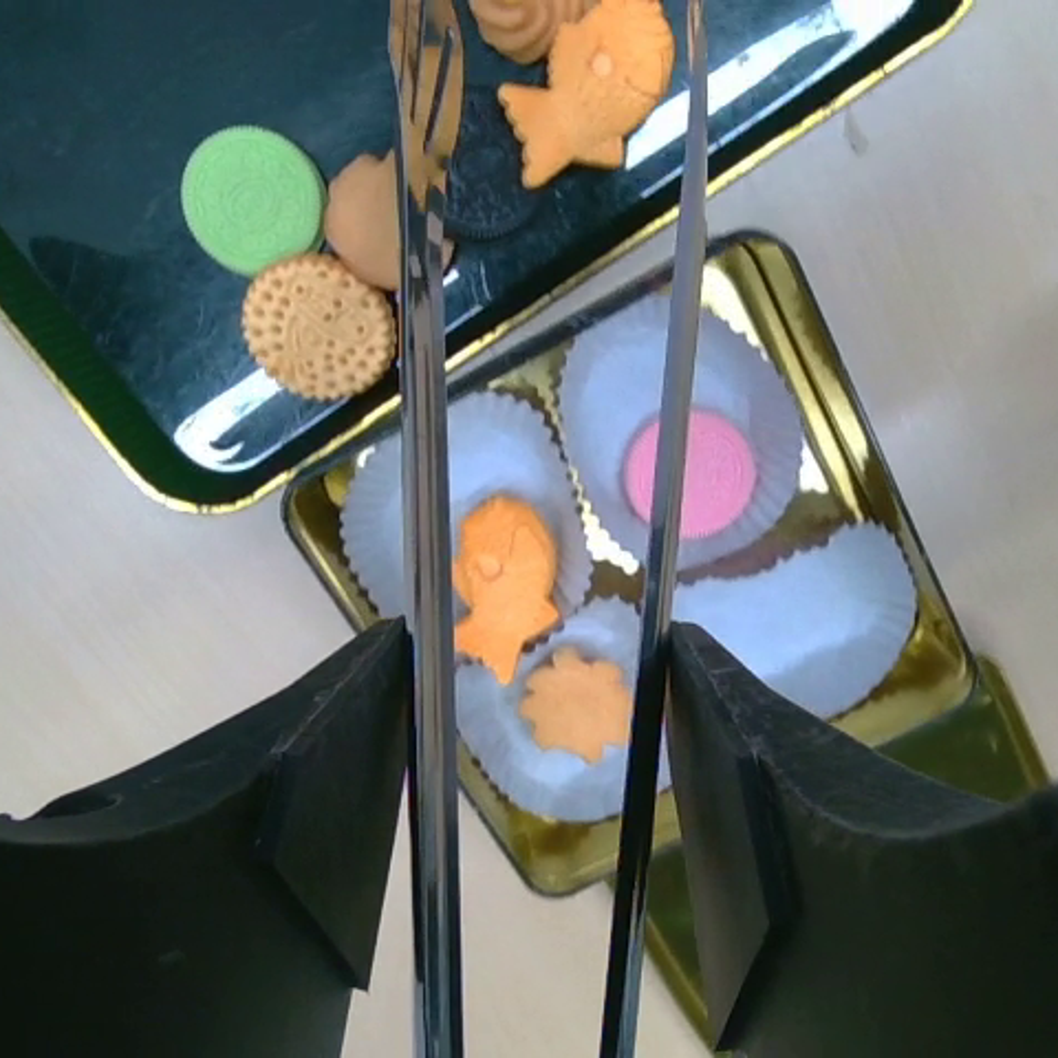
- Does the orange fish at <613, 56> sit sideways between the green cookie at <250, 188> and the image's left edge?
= no
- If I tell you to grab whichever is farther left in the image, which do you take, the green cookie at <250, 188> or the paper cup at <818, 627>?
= the green cookie
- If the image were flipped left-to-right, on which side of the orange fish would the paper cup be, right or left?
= left
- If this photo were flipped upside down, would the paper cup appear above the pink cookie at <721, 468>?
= yes
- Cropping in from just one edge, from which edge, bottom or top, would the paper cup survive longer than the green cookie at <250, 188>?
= top
